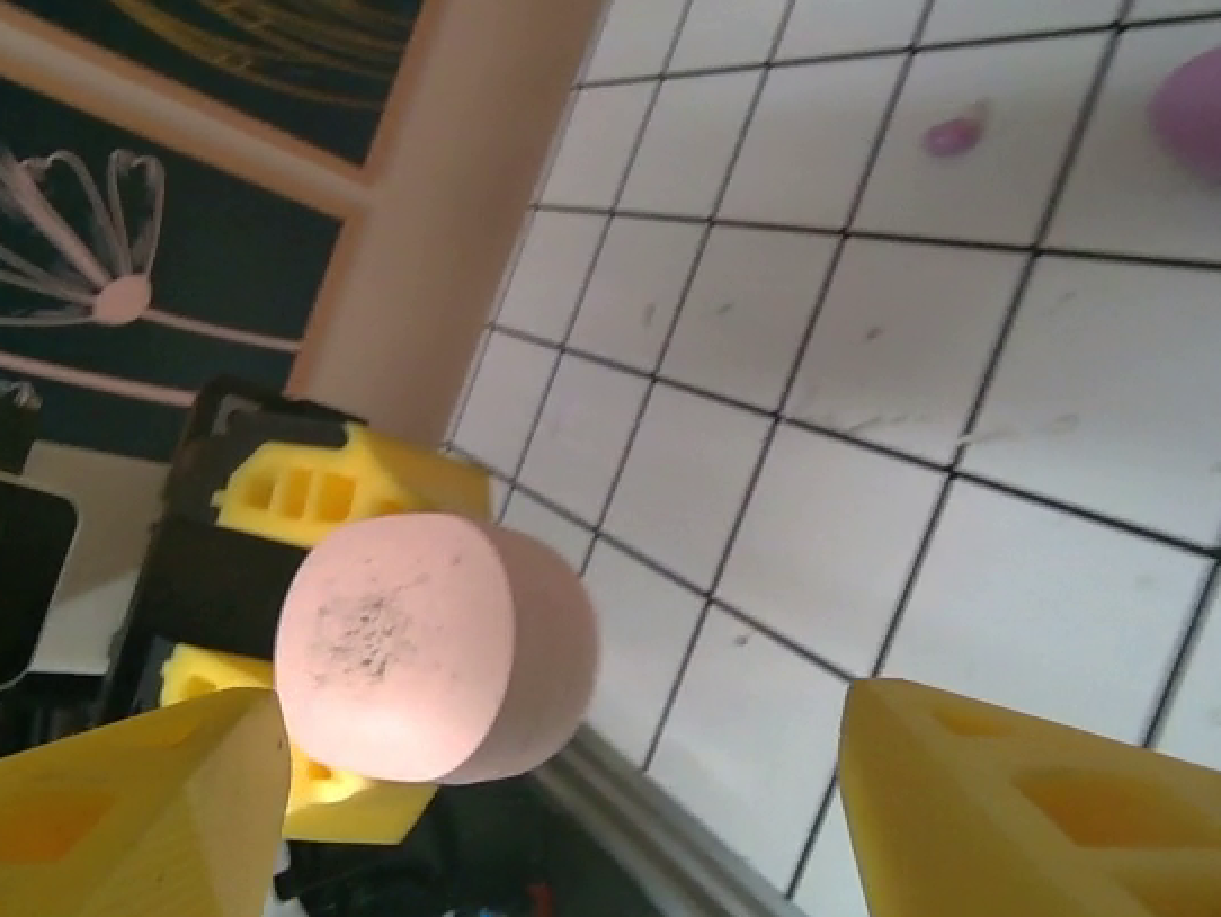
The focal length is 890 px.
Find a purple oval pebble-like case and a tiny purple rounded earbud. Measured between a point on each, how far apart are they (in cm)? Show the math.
Purple oval pebble-like case: pixel (1219, 109), depth: about 31.1 cm
Tiny purple rounded earbud: pixel (954, 136), depth: about 41.0 cm
Offset across the image: about 5.2 cm
Depth offset = 41.0 - 31.1 = 9.9 cm
Distance = sqrt(offset across the image^2 + depth offset^2) = sqrt(5.2^2 + 9.9^2) = 11.2 cm
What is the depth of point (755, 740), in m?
0.42
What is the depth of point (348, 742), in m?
0.14
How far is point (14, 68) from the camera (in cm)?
57.6
